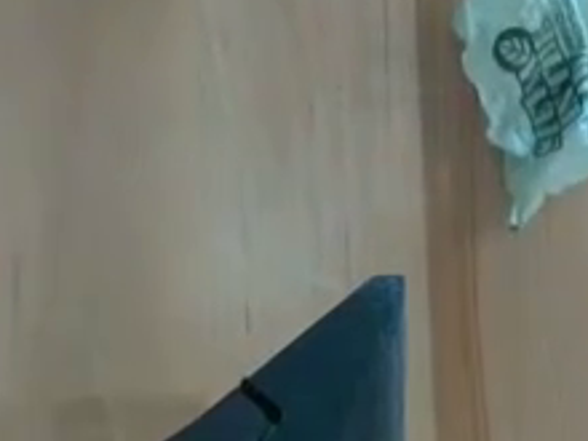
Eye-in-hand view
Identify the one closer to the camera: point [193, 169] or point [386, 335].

point [386, 335]

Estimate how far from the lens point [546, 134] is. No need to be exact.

6 in

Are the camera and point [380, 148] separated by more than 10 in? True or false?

false

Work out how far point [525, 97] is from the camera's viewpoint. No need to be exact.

6 in

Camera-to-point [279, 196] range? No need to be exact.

7 in

